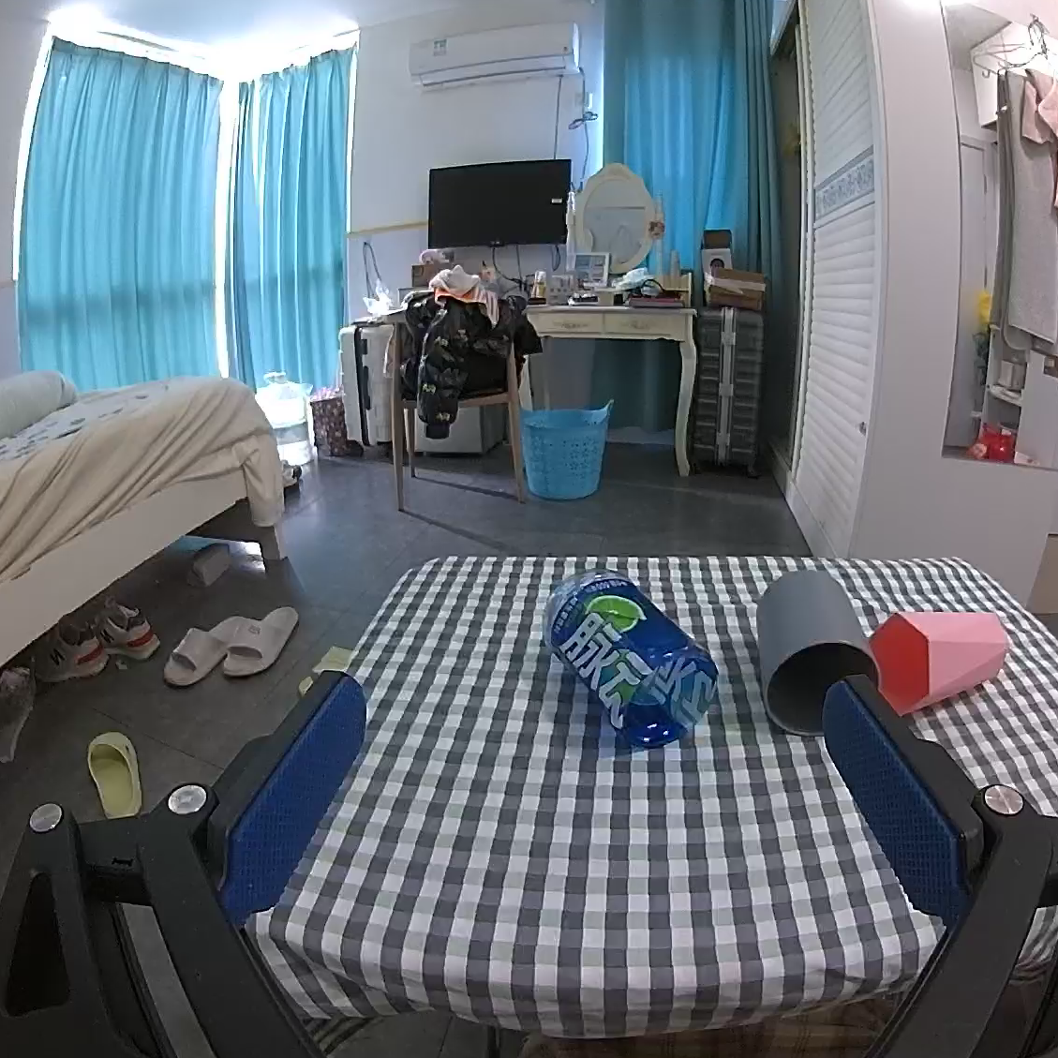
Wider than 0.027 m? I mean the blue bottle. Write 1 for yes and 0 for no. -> 1
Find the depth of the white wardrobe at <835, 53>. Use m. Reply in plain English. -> The white wardrobe at <835, 53> has a depth from the camera of 1.196 m.
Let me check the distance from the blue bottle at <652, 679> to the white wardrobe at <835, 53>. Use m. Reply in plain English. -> Going straight from the blue bottle at <652, 679> to the white wardrobe at <835, 53> covers 1.862 m.
